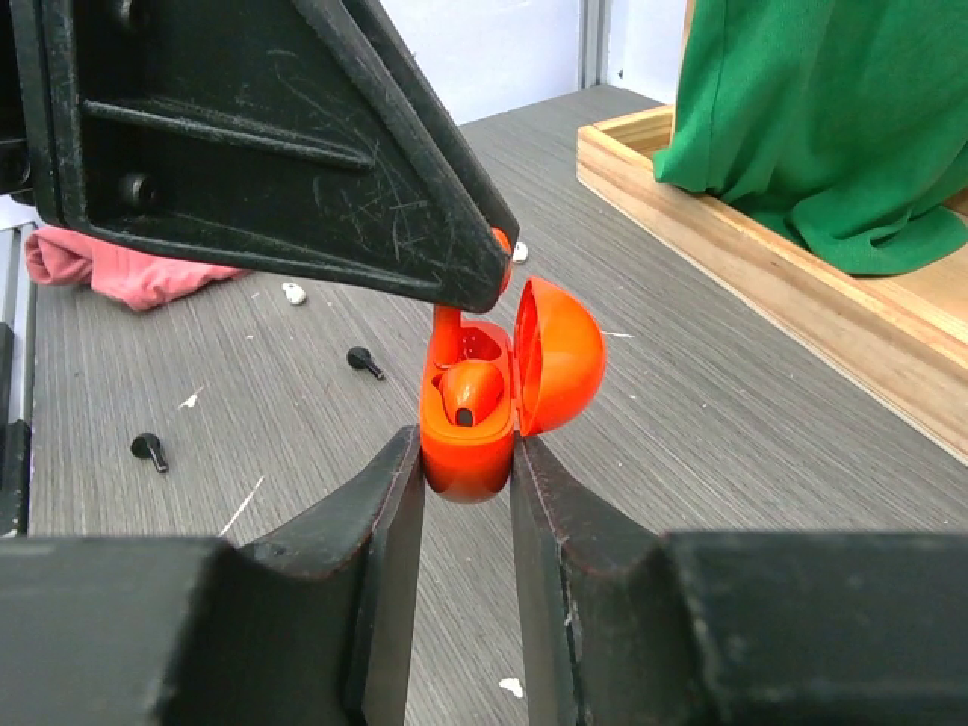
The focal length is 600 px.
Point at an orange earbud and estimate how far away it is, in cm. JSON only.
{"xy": [472, 386], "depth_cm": 12.3}
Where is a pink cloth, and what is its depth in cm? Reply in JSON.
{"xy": [142, 280], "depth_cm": 48.0}
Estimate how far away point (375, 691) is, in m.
0.079
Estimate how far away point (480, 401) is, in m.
0.122
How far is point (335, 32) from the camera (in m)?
0.098
